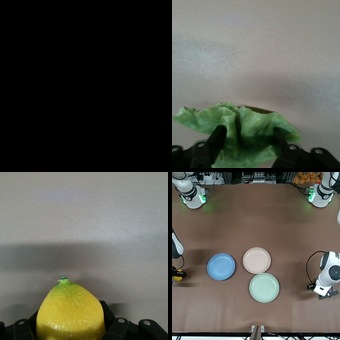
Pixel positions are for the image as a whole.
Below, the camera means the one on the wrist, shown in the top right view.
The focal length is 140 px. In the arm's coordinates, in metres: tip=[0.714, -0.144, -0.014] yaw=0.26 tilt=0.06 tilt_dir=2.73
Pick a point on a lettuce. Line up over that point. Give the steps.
Lettuce: at (245, 134)
Spot straight below the gripper: (248, 136)
Offset right in the picture: about 0.001 m
Offset up in the picture: about 0.016 m
Picture right, in the arm's axes = (cos(yaw), sin(yaw)) = (cos(0.26), sin(0.26)) = (0.966, 0.257)
Picture up, in the arm's axes = (-sin(yaw), cos(yaw)) = (-0.257, 0.966)
Move = offset right * picture right + offset up * picture up = 0.001 * (0.966, 0.257) + 0.016 * (-0.257, 0.966) = (-0.003, 0.016) m
New position = tip + move = (0.714, -0.144) + (-0.003, 0.016) = (0.711, -0.128) m
Length of the move = sqrt((-0.003)^2 + 0.016^2) = 0.016 m
Lined up to begin with (within 0.02 m)? 0.016 < 0.02, so yes
